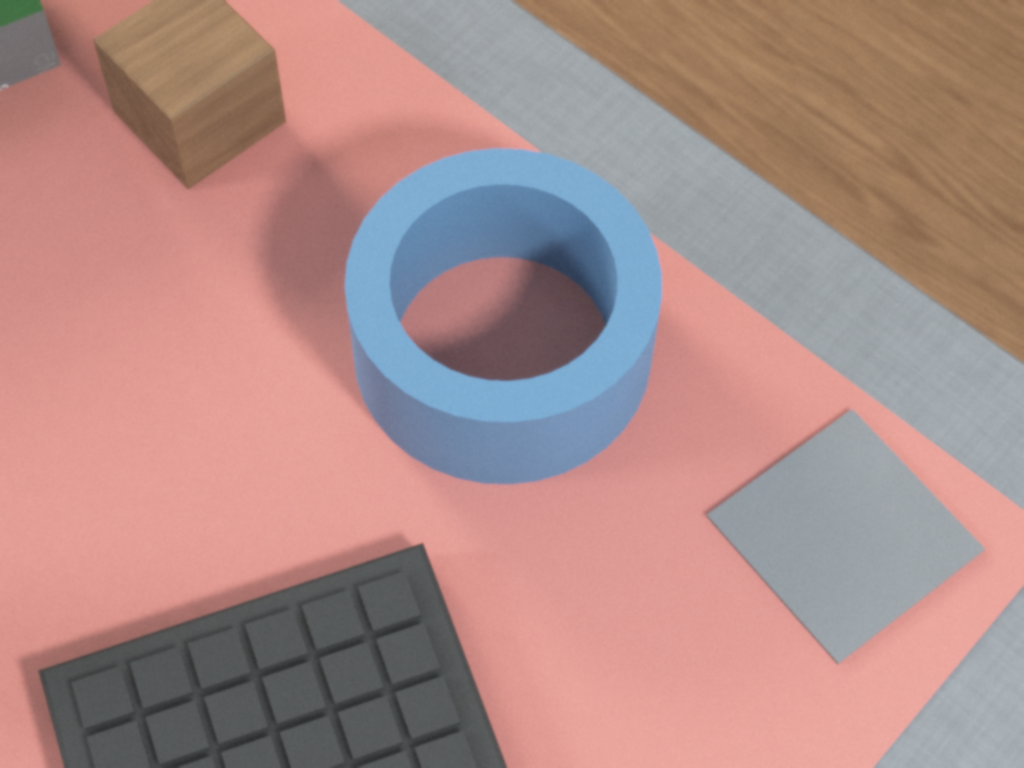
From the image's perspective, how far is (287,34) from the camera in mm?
763

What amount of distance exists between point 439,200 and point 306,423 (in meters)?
0.090

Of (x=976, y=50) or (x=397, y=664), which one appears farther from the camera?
(x=976, y=50)

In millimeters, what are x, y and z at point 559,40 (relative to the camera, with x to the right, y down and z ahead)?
(18, -133, 764)

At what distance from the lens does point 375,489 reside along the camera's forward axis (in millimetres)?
674

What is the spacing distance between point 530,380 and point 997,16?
1307 mm

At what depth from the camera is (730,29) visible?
5.947 feet

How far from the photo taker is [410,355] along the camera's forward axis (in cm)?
64.4

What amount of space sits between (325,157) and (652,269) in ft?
0.483

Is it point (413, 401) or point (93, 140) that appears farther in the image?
point (93, 140)

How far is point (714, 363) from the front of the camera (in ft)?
2.292

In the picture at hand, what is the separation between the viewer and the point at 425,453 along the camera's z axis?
2.199 ft

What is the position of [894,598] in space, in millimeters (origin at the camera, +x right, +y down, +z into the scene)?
(127, 71, 656)

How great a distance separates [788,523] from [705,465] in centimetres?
3.5

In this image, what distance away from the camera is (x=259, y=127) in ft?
2.403

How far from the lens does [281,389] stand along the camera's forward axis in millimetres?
692

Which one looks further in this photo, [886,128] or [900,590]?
[886,128]
